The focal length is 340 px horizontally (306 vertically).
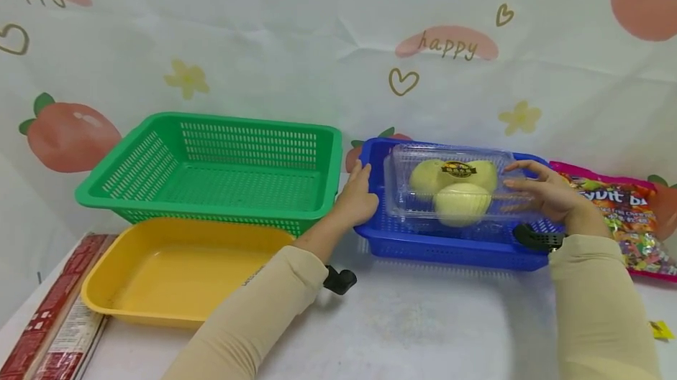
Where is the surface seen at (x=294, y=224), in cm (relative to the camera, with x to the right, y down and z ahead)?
(-6.6, 5.8, 51.5)

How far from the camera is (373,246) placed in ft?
1.664

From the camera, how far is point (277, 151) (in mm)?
688

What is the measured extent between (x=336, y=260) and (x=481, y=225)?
24.4 cm

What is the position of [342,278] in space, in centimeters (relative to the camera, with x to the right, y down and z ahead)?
(0.5, 12.9, 43.3)

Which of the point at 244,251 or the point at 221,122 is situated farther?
the point at 221,122

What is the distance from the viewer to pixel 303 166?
702 mm

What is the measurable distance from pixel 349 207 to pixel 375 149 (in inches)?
7.93

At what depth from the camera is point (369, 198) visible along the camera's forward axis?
46.5cm

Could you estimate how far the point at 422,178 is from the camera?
531 millimetres

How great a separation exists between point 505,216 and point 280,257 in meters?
0.343

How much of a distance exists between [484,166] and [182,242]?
493mm

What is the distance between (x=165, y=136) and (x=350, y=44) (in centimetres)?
38.1

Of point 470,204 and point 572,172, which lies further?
point 572,172

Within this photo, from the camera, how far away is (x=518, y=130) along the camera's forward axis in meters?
0.618

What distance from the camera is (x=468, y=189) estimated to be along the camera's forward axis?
0.507 metres

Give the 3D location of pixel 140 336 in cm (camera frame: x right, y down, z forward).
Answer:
(-24.9, 20.6, 43.2)

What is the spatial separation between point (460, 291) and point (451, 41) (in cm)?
42.8

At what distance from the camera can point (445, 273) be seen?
0.520m

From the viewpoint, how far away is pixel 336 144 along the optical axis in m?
0.607

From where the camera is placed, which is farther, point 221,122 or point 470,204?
point 221,122
